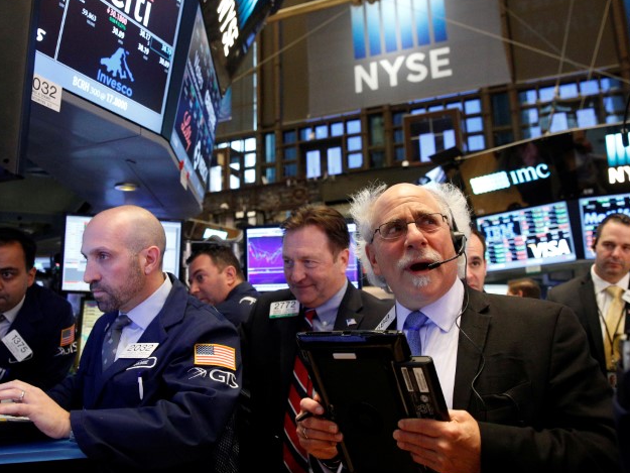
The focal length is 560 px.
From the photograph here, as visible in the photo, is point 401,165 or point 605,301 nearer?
point 605,301

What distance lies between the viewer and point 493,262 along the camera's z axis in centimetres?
565

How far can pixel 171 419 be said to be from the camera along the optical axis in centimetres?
148

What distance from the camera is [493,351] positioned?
1364 mm

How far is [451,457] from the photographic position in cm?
111

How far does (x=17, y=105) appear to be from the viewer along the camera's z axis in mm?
1251

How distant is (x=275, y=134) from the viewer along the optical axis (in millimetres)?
14617

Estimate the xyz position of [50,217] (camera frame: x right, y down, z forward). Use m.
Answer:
(-2.07, -0.15, 4.35)

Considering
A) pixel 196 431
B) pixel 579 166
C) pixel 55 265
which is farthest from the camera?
pixel 579 166

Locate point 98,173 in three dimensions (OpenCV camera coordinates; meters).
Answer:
(-1.30, -0.38, 3.35)

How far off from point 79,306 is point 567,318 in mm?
3005

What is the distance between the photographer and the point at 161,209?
434 centimetres

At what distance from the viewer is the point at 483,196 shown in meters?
5.73

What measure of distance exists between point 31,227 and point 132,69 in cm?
246

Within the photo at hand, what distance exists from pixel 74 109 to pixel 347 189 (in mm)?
10173

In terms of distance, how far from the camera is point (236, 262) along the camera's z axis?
11.9ft

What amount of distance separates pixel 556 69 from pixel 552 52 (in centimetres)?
37

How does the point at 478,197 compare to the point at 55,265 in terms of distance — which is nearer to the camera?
the point at 55,265

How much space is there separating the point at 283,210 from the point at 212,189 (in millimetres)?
2571

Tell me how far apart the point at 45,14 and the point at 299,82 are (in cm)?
1255

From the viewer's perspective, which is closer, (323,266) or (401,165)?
(323,266)

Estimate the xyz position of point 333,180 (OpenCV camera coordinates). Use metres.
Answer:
(0.41, -1.28, 12.60)

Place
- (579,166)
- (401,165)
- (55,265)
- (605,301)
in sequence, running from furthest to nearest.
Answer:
(401,165), (579,166), (55,265), (605,301)
